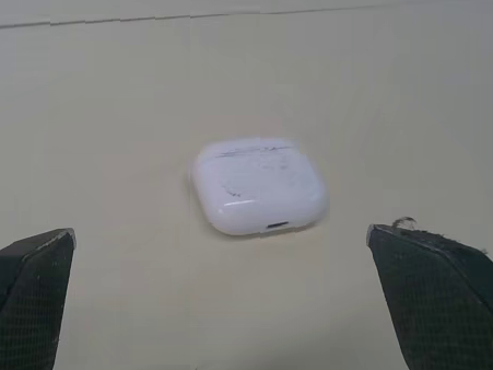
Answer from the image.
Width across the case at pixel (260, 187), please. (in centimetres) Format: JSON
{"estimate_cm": 4.8}
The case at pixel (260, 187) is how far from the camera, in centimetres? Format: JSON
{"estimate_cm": 15.8}
